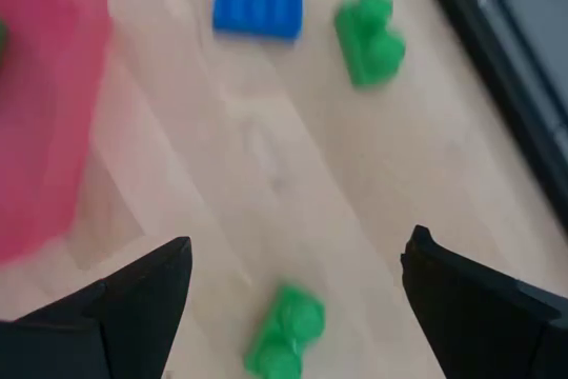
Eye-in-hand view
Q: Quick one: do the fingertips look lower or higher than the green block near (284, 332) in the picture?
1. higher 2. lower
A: 1. higher
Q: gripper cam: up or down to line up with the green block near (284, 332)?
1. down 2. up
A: 1. down
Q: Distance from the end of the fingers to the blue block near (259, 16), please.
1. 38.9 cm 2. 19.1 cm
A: 2. 19.1 cm
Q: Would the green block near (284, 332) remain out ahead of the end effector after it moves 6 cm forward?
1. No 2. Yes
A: 2. Yes
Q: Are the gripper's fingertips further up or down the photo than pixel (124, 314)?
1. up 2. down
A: 1. up
